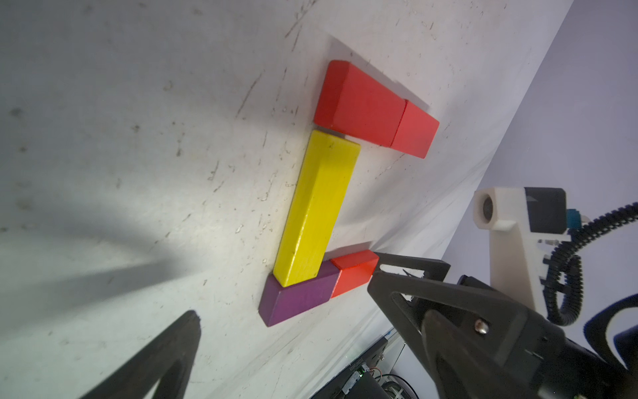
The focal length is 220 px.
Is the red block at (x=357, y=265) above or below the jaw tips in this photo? above
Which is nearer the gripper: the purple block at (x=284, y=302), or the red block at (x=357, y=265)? the purple block
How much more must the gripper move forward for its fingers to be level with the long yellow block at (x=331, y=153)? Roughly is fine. 51 mm
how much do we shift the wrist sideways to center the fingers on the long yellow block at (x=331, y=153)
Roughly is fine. 9 mm to the right
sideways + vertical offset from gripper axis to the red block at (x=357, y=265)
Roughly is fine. 37 mm to the right, 48 mm down
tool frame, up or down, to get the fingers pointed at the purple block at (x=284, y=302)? down
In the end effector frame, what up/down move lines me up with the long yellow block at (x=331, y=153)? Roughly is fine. 54 mm up
